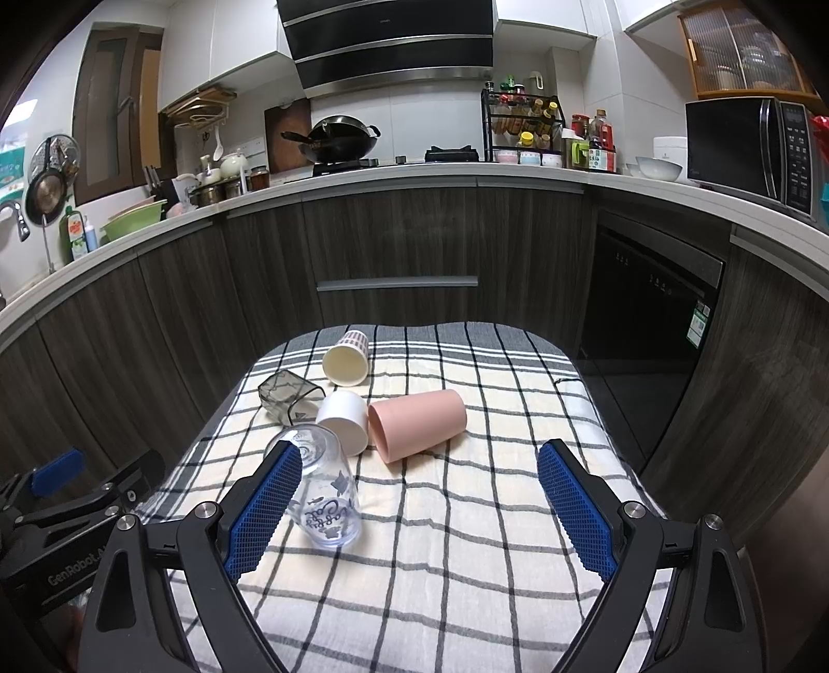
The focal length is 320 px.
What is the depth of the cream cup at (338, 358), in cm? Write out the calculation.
Physical size ≈ 7.6 cm
Edge pixels: (322, 358), (369, 358)
Apparent size = 369 − 322 = 47 px
Distance from the camera = focal length × physical size ÷ apparent size = 320 × 7.6 ÷ 47 = 51.7 cm
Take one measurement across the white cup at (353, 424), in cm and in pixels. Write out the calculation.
Physical size ≈ 7.6 cm
Edge pixels: (327, 396), (369, 440)
Apparent size = √((369 − 327)² + (440 − 396)²) = 61 px
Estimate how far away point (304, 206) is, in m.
0.983
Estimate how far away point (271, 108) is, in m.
1.170
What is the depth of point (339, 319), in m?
1.215
